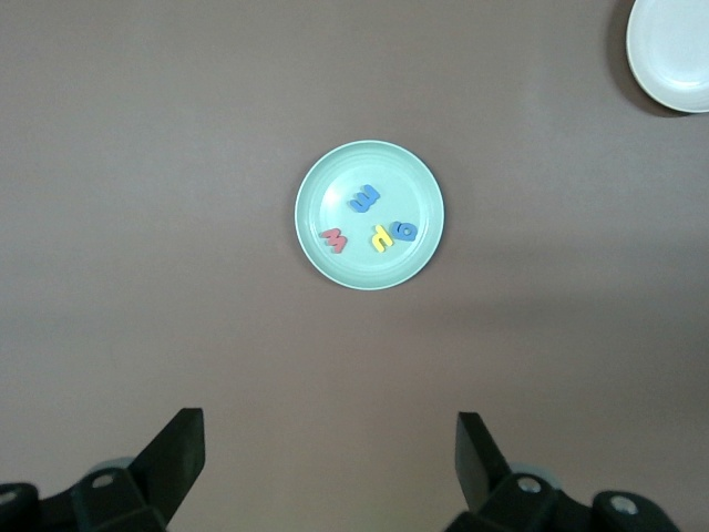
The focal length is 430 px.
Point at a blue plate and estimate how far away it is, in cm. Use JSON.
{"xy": [370, 200], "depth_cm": 59.0}
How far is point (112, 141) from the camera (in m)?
0.590
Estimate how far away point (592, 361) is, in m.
0.630
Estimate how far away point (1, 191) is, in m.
0.601
